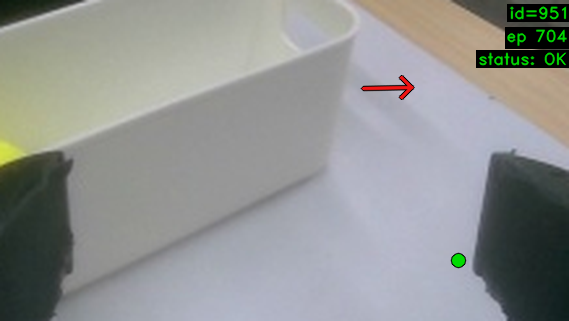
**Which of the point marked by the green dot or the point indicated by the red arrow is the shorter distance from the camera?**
The point marked by the green dot.

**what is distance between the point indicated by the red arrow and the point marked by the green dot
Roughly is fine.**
Roughly 14 cm.

